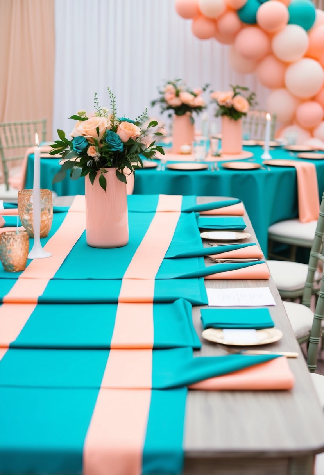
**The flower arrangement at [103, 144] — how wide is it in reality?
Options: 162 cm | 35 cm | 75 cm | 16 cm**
35 cm

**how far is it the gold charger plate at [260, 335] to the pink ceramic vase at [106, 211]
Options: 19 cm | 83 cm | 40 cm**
83 cm

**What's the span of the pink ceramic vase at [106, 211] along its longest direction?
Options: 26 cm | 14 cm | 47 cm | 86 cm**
26 cm

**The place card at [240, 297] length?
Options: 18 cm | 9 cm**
18 cm

